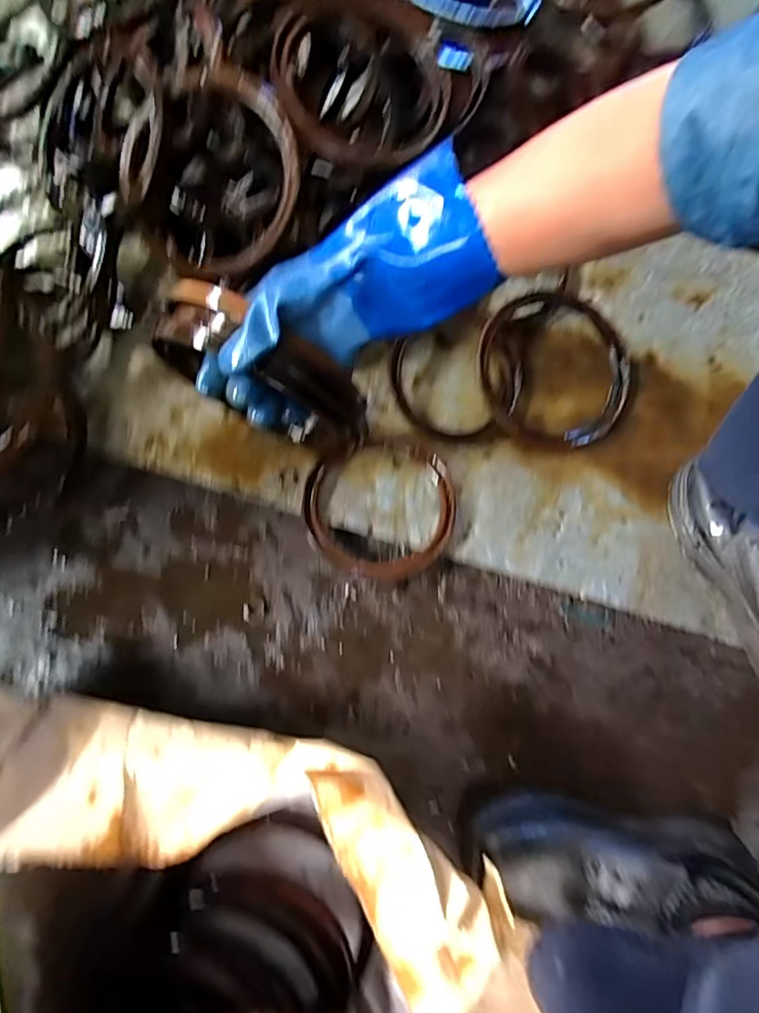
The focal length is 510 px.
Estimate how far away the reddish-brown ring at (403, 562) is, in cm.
55.7
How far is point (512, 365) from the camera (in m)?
0.58
